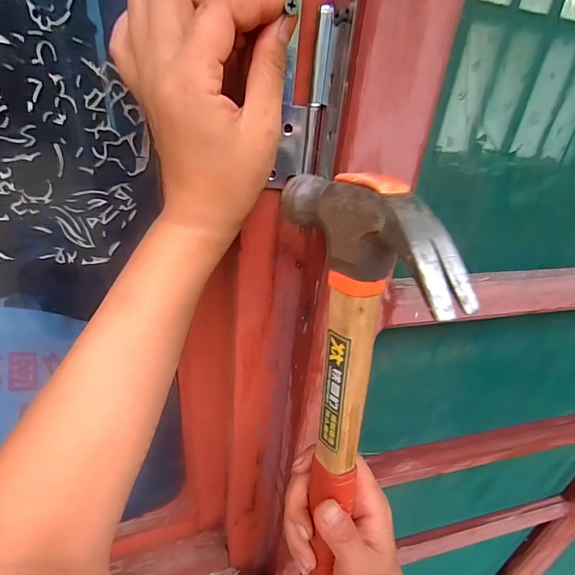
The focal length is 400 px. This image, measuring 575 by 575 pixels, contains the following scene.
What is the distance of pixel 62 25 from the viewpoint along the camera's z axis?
253 mm

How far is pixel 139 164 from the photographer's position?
11.65 inches

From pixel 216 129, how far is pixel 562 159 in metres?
0.716

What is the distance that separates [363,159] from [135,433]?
207mm

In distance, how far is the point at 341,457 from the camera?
0.218 meters

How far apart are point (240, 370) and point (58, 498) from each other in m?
0.167

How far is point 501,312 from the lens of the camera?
13.08 inches

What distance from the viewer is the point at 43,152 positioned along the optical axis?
271 millimetres

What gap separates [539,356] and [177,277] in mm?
402

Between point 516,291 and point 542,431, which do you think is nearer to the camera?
point 516,291

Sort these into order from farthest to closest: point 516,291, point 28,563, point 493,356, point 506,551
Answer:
point 506,551, point 493,356, point 516,291, point 28,563

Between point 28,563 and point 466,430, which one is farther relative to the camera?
point 466,430

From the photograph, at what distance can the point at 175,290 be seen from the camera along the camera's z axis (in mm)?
241

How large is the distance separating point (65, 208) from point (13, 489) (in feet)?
0.612

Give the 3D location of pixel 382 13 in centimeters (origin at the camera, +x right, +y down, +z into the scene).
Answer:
(4.3, -12.2, 21.3)

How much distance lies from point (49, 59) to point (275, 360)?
0.252m

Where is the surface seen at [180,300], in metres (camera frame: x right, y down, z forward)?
(-0.066, 0.012, 0.242)

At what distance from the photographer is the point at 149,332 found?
0.757ft

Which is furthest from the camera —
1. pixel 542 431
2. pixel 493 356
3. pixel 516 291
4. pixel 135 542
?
pixel 542 431

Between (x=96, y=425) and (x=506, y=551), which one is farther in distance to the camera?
(x=506, y=551)

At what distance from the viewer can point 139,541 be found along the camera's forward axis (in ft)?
1.468

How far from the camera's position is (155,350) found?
0.231 meters

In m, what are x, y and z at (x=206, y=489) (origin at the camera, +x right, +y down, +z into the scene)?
(-0.100, 0.251, 0.446)
